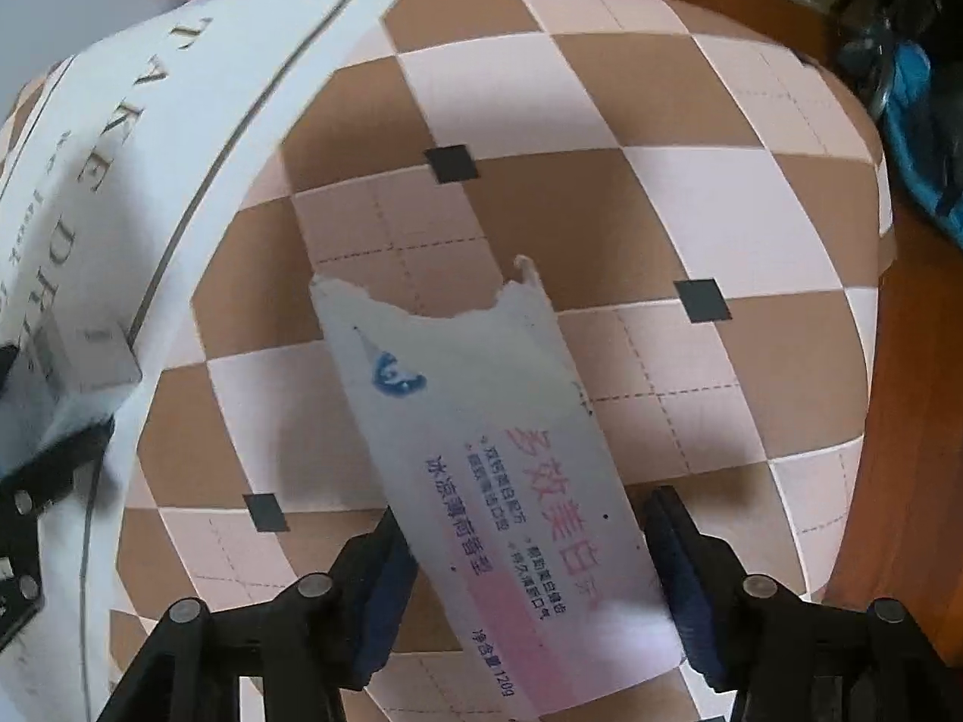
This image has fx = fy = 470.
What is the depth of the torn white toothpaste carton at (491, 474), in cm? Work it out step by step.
Physical size: about 4.7 cm
Endpoints: (395, 513), (602, 430)
Size in pixels = sqrt((602 - 395)^2 + (513 - 430)^2) = 223 px
Depth = focal length * physical size / size in pixels = 470 * 4.7 / 223 = 9.9 cm
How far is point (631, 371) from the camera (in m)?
0.12
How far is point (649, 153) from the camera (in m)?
0.12
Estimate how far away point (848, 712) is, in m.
0.05
